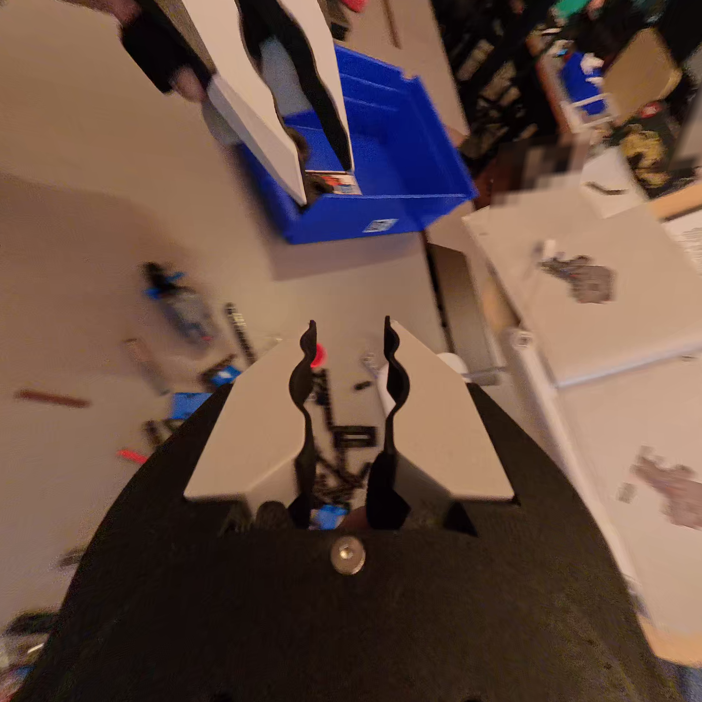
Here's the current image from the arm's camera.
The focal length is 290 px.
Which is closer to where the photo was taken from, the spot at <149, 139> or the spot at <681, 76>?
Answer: the spot at <149, 139>
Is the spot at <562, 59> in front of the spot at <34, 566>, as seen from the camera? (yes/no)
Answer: no
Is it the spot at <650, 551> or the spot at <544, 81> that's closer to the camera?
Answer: the spot at <650, 551>
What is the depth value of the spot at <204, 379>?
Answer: 0.274 meters
